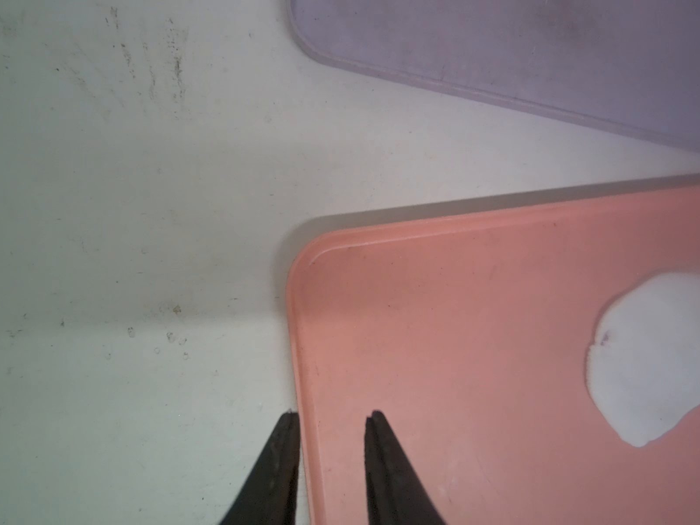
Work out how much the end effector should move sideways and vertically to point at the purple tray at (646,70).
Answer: 23.2 cm to the right and 10.7 cm up, roughly.
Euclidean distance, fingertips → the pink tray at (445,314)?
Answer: Estimated at 12.0 cm.
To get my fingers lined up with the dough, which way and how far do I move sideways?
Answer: For the dough: 22.4 cm to the right.
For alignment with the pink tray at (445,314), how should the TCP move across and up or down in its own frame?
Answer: In the end effector's frame, pointing the fingers straight at the pink tray at (445,314) calls for a shift of 7.1 cm to the right and 2.8 cm down.
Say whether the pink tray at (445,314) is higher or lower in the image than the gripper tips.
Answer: The pink tray at (445,314) is higher in the image.
